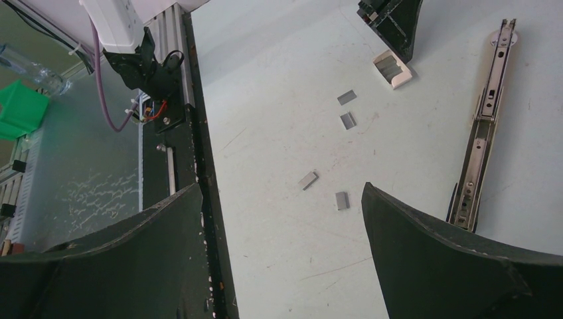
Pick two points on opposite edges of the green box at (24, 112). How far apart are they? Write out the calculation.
Actual size ≈ 13.0 cm
Edge pixels: (24, 86), (24, 134)
Size in the image = 134 − 86 = 48 px
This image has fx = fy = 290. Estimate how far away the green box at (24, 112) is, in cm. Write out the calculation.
Distance = focal length × actual size / size in the image = 290 × 13.0 / 48 = 78.5 cm
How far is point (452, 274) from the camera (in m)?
0.070
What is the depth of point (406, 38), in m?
0.383
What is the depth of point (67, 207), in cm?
59.4
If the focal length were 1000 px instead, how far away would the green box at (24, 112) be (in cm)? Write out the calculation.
Distance = focal length × actual size / size in the image = 1000 × 13.0 / 48 = 270.8 cm
